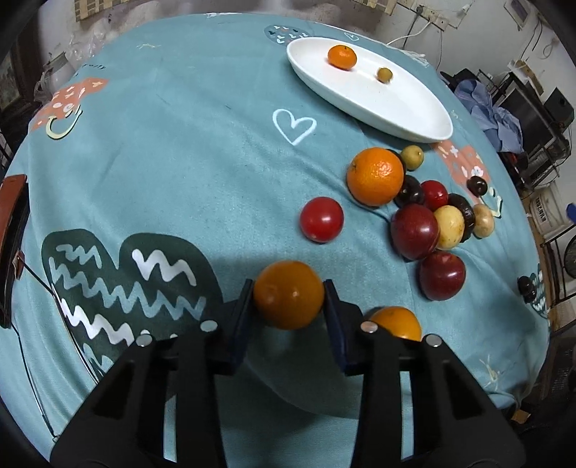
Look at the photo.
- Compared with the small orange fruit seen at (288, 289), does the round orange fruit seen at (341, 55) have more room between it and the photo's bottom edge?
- yes
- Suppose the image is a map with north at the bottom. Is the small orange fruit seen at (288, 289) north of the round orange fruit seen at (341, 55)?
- yes
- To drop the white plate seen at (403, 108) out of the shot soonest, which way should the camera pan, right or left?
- left
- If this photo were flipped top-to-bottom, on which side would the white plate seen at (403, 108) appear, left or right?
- right
